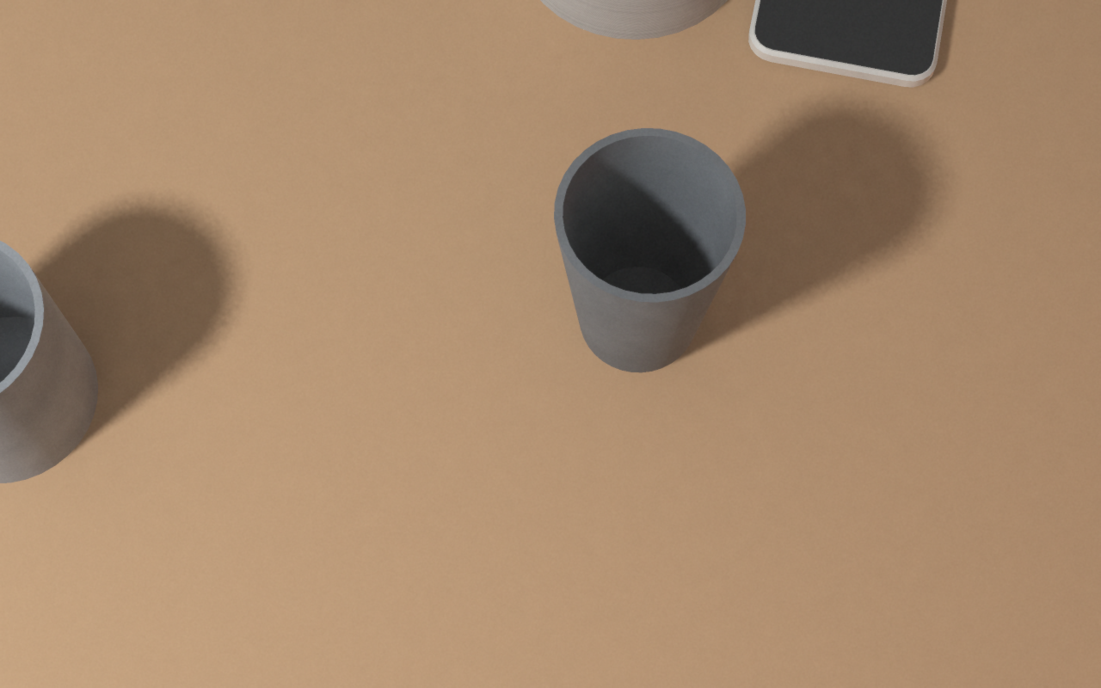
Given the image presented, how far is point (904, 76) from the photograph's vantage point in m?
0.73

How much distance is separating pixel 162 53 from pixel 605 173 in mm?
218

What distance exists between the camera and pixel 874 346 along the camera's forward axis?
2.287ft

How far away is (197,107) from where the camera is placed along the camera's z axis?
0.73 meters

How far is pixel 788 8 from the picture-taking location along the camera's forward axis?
29.20 inches

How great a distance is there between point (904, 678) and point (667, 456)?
11.9 centimetres

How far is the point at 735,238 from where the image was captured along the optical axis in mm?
609

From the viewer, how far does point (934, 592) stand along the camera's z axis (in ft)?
2.17

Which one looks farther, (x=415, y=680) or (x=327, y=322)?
(x=327, y=322)

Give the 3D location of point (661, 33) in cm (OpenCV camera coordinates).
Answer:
(4.6, -12.8, 74.3)

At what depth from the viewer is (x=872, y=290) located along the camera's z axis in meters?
0.70

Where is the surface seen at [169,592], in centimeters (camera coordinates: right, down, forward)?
(-14.0, 9.2, 66.3)

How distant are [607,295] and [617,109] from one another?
152 mm

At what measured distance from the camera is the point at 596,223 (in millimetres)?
662

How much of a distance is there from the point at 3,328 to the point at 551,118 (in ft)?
0.76

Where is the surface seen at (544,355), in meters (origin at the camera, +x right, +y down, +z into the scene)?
(-0.002, 0.004, 0.696)

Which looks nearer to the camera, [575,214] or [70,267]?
[575,214]

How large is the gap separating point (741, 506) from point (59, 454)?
0.26m

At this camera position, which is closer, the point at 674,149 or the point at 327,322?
the point at 674,149

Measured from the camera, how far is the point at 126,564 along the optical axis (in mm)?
667

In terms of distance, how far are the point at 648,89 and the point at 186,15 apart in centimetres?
19.6
